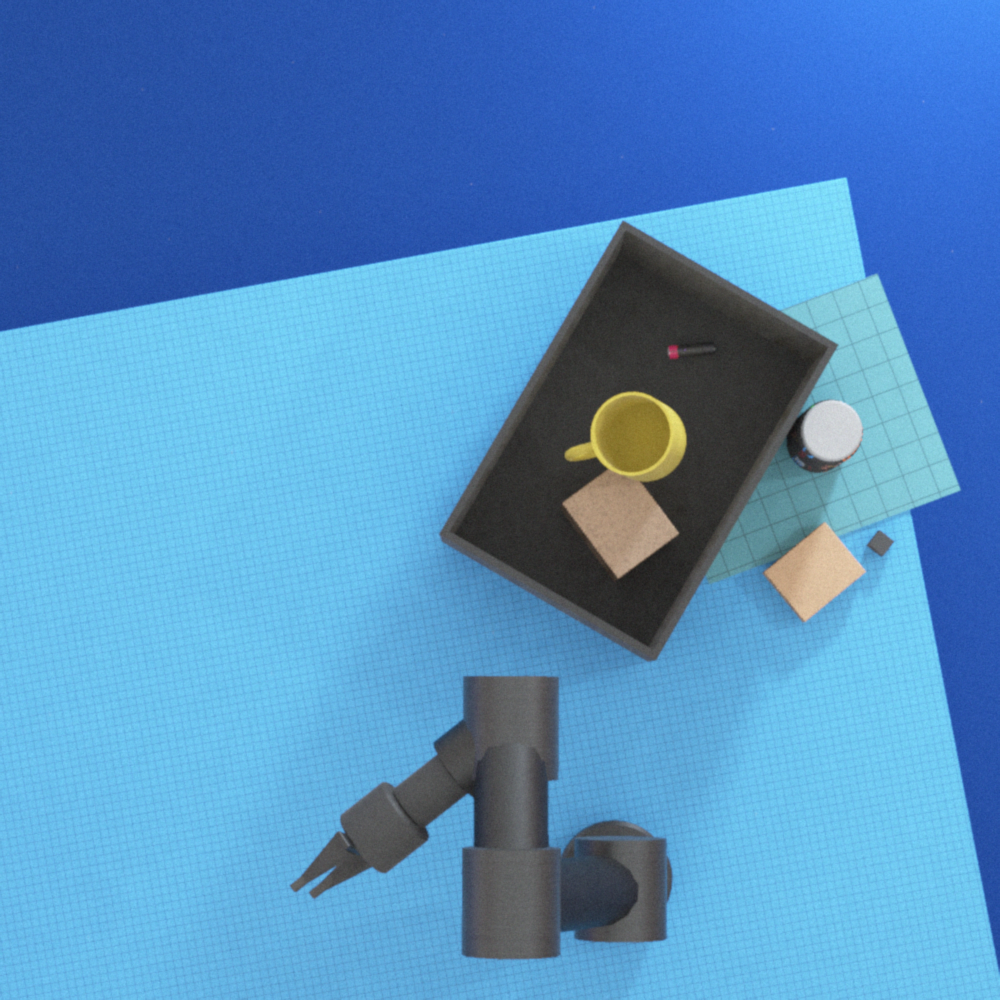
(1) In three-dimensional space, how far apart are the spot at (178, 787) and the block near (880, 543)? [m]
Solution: 0.81
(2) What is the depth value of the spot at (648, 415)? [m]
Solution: 3.24
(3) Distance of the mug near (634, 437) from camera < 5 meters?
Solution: yes
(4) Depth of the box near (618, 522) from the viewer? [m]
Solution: 3.24
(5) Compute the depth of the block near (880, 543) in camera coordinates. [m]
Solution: 3.32
